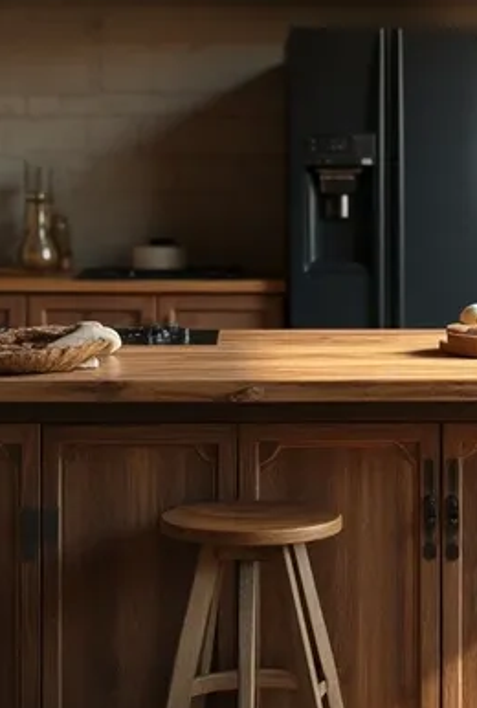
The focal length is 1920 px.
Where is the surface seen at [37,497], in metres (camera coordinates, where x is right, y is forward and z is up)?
(-0.42, 4.05, -0.30)

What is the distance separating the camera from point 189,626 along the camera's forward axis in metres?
3.86

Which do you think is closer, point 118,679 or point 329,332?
point 118,679

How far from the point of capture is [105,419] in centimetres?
403

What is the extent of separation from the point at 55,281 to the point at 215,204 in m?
0.82

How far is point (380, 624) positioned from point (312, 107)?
259 centimetres

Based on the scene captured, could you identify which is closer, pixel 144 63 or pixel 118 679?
pixel 118 679

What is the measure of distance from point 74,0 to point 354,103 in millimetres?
1251

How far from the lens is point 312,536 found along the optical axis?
3.74 m

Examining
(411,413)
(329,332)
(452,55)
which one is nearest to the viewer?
(411,413)

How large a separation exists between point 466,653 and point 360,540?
1.07 ft

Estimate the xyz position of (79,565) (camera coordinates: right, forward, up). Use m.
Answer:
(-0.33, 4.07, -0.44)

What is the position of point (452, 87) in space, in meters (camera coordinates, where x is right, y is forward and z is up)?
(0.70, 6.26, 0.87)

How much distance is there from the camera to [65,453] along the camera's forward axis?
4043 millimetres

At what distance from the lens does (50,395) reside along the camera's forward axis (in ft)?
12.7

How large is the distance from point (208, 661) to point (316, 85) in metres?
2.70

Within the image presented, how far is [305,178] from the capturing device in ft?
20.7

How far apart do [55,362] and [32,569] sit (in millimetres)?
446

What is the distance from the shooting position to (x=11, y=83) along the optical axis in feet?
22.8

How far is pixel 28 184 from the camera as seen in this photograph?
695cm

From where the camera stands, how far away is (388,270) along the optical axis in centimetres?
629

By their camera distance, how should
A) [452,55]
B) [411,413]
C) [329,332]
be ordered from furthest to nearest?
[452,55], [329,332], [411,413]

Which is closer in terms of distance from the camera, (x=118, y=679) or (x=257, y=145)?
(x=118, y=679)
